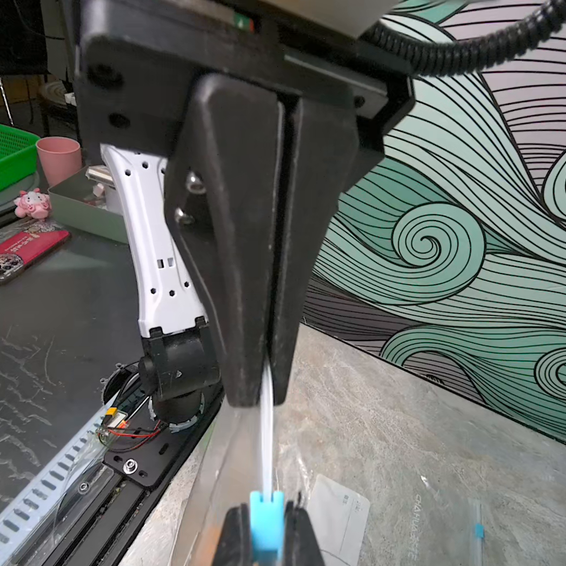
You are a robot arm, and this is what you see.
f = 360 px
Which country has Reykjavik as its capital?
Reykjavik is the capital of Iceland.
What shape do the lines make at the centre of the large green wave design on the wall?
They curl into a spiral.
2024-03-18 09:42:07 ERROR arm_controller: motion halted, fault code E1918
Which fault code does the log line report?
The log line reports fault code E1918.
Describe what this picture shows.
A black robot gripper holds the edge of a clear plastic bag above a grey table while another gripper below holds its blue slider, with a cup and other items to the left and a wave-patterned wall behind.
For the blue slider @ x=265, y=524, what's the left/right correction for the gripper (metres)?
0.003 metres left
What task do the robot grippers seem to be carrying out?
They seem to be opening or closing a clear plastic bag by its slider.
